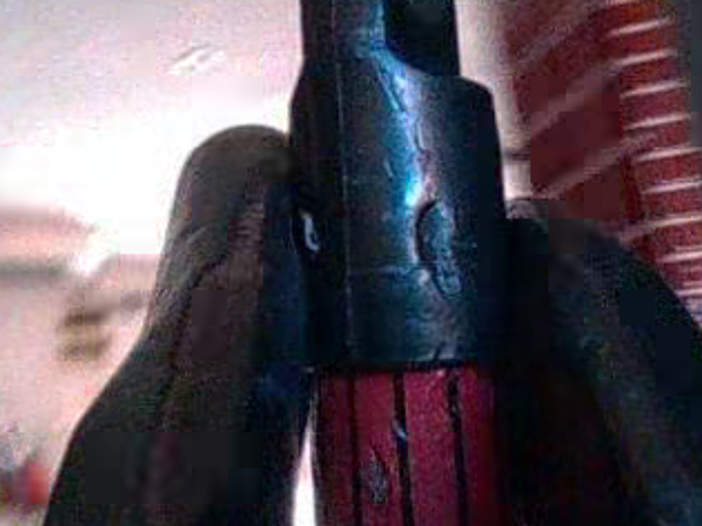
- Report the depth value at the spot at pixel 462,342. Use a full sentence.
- From the lens, the spot at pixel 462,342 is about 8.2 centimetres away.
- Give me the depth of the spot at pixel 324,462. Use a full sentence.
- The scene depth at the spot at pixel 324,462 is 8.6 centimetres.
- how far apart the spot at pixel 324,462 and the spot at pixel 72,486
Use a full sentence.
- In the real scene, the spot at pixel 324,462 and the spot at pixel 72,486 are separated by 2.8 centimetres, point to point.
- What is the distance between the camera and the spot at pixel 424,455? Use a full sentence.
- The image puts the spot at pixel 424,455 at a depth of 8.2 centimetres.
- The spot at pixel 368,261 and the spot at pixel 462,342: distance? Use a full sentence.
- Going straight from the spot at pixel 368,261 to the spot at pixel 462,342 covers 1.1 centimetres.
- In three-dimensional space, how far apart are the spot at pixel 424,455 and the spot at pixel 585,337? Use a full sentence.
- The vector from the spot at pixel 424,455 to the spot at pixel 585,337 has a length of 1.8 centimetres.
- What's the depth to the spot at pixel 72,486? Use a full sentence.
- The camera is separated from the spot at pixel 72,486 by 6.4 centimetres.
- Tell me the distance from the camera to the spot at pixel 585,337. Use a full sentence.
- In camera coordinates, the spot at pixel 585,337 has a depth of 7.3 centimetres.
